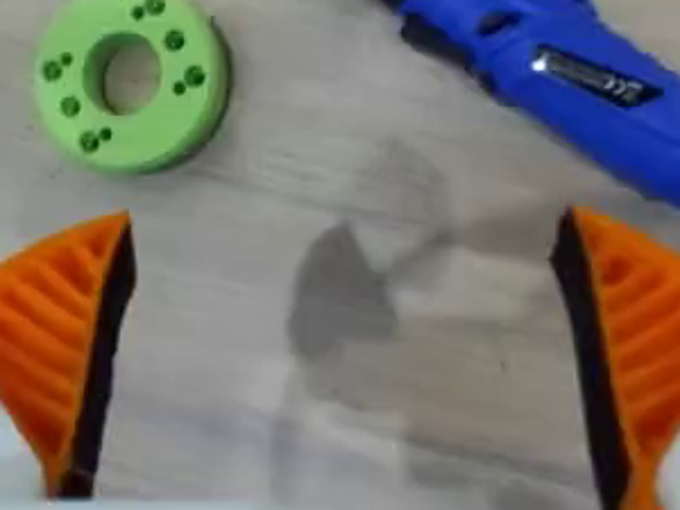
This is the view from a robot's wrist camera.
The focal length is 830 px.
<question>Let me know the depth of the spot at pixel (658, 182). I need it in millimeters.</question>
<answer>326 mm.</answer>
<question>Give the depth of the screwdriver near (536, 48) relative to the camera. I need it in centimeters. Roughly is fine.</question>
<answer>33 cm.</answer>
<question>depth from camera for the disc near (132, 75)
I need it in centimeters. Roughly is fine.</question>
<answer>39 cm.</answer>
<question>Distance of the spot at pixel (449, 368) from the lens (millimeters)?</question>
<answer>375 mm.</answer>
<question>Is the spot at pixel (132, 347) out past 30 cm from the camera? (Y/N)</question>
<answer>Y.</answer>
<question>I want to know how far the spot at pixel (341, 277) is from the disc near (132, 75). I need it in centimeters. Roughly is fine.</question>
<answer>14 cm.</answer>
